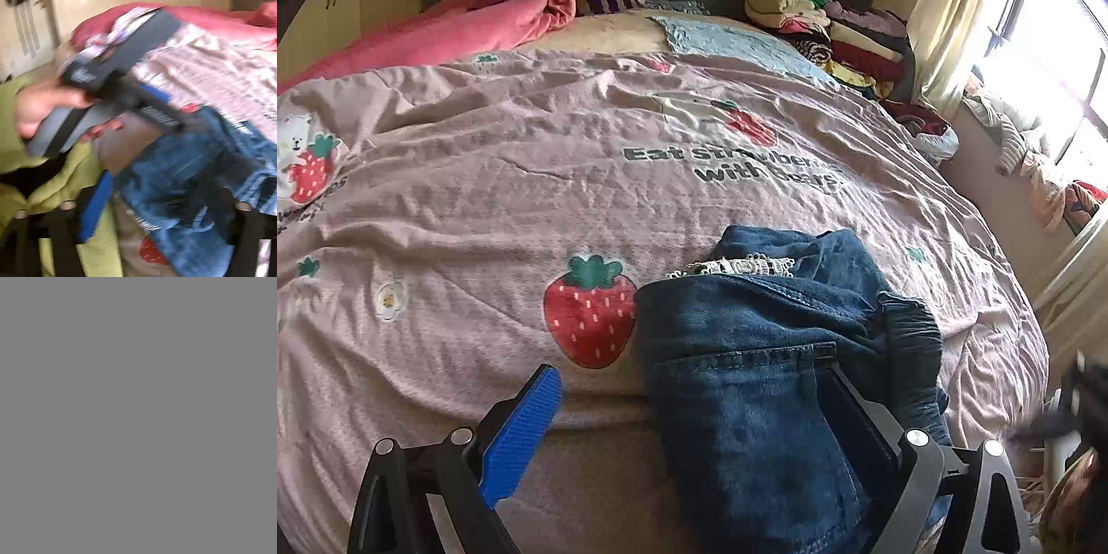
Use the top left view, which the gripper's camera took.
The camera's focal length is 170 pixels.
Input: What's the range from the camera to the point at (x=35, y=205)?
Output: 22.0 cm
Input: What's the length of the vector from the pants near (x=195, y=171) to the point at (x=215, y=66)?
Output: 38.4 cm
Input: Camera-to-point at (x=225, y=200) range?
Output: 8.7 cm
